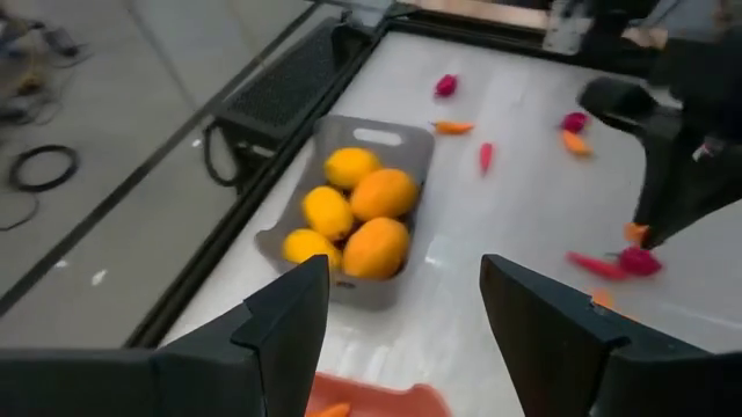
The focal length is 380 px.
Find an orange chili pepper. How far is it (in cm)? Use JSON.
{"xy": [577, 146], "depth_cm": 49.6}
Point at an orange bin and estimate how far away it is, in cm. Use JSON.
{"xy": [377, 401], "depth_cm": 29.8}
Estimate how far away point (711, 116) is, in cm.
23.3
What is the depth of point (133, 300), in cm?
130.4
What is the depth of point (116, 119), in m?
1.942
